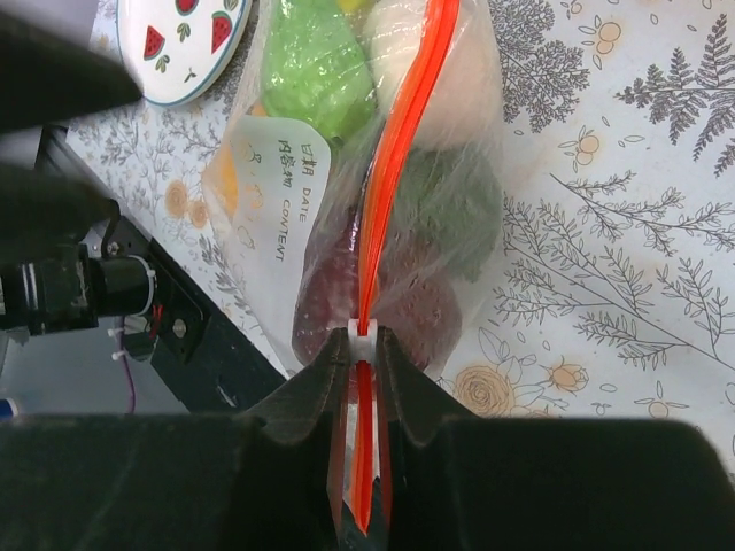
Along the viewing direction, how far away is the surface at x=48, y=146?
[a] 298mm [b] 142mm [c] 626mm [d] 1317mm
c
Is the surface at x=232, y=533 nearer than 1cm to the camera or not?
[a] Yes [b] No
b
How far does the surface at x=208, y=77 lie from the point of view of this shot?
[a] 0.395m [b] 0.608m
a
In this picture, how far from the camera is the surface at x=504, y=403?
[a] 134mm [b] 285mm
b
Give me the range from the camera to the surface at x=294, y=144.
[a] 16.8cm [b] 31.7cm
a
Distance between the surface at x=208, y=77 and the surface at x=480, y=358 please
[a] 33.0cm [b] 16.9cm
a
